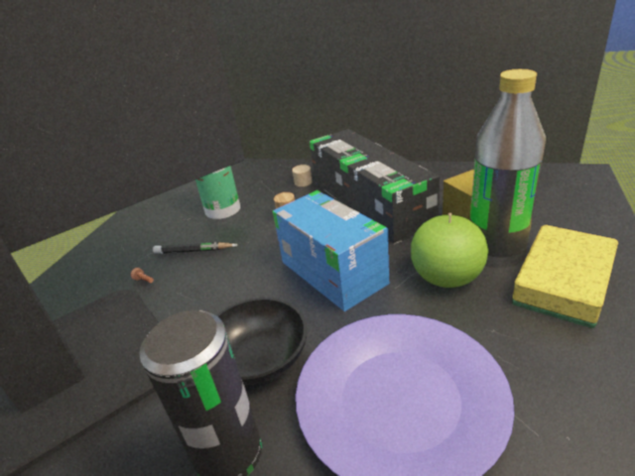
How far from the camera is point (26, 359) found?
15.09 inches

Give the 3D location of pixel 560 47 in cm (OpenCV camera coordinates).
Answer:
(41.8, -32.9, 77.8)

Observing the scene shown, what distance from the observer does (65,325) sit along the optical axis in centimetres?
49.1

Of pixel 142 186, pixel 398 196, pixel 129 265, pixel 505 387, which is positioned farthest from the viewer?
pixel 129 265

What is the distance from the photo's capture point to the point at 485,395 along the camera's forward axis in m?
0.359

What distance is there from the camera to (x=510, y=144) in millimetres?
423

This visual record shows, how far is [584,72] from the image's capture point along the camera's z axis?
78.9 centimetres

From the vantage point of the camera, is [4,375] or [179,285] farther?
[179,285]

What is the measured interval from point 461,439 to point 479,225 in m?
0.234

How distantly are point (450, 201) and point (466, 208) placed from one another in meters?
0.029

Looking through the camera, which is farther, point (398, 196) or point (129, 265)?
point (129, 265)

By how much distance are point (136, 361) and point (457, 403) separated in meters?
0.297

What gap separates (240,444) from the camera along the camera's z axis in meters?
0.315

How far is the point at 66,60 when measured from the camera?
34.2cm

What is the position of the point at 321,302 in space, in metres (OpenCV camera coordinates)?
(0.005, 0.070, 0.488)

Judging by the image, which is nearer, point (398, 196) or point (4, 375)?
point (4, 375)

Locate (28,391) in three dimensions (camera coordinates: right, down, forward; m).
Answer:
(-0.253, 0.134, 0.395)

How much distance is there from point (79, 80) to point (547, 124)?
803mm

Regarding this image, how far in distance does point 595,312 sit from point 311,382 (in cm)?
26.2

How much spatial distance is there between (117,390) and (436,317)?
1.010ft

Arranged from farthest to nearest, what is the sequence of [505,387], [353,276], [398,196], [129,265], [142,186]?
1. [129,265]
2. [398,196]
3. [353,276]
4. [142,186]
5. [505,387]

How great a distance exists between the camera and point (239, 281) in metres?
0.537

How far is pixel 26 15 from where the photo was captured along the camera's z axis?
12.47 inches
